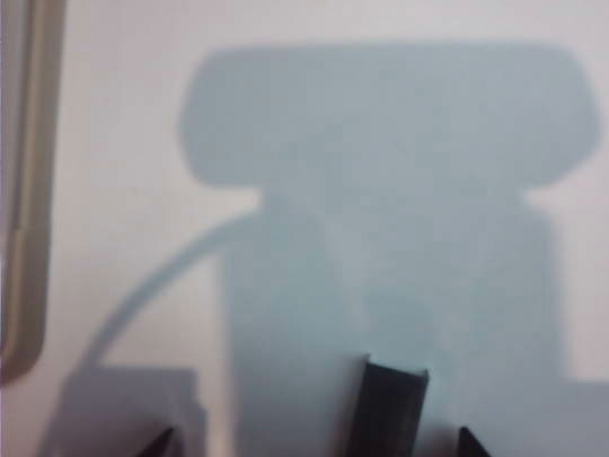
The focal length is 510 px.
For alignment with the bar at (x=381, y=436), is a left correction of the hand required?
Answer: No
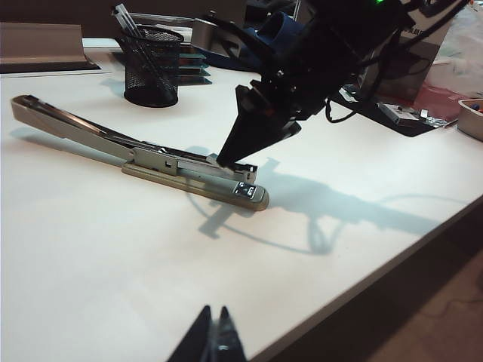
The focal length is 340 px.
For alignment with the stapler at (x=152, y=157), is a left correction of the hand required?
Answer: Yes
